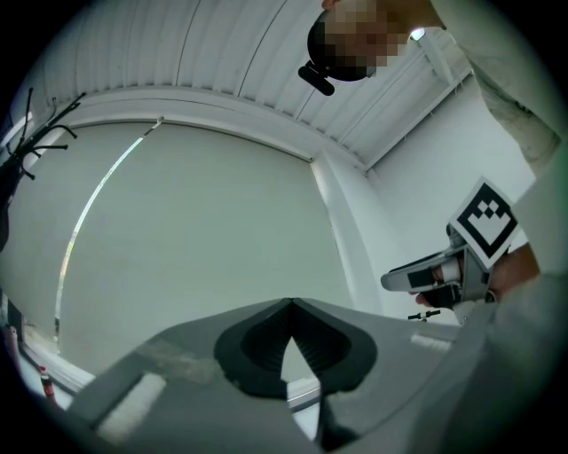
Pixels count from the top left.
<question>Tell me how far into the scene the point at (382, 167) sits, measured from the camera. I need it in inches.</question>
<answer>63.1 in</answer>
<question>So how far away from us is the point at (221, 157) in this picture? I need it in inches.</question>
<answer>35.5 in</answer>
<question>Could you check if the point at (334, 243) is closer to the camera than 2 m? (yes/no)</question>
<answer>Yes</answer>
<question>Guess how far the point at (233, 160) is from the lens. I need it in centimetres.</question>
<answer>94.2 cm</answer>
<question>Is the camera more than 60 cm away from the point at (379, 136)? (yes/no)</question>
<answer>Yes</answer>
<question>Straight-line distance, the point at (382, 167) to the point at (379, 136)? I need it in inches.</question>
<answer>17.8 in</answer>
